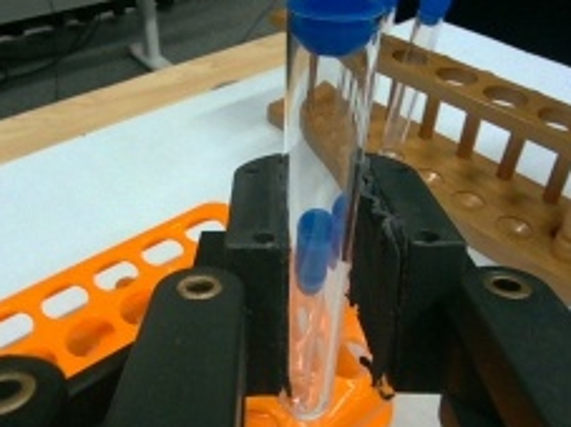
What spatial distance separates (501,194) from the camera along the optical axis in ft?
1.088

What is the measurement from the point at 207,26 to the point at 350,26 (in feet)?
7.304

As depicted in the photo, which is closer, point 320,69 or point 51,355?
point 320,69

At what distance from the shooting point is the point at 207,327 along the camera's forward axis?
0.066 meters

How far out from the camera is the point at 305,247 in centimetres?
8.8

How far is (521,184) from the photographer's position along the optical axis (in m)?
0.341

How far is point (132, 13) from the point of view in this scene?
2.221 meters

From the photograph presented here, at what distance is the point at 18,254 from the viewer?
300 millimetres

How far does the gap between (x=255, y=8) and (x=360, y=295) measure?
242.0cm

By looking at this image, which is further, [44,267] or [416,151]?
[416,151]

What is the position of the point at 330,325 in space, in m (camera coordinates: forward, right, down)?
(0.096, 0.008, 0.019)

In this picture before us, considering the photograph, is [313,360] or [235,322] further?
[313,360]

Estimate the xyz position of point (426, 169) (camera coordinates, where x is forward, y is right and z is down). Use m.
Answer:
(0.351, 0.090, -0.028)

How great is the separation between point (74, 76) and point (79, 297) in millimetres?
1714

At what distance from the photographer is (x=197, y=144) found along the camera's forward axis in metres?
0.391

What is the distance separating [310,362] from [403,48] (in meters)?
0.264

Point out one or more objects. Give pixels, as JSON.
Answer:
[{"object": "clear test tube", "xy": [320, 194]}]

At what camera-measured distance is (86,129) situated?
17.29 inches
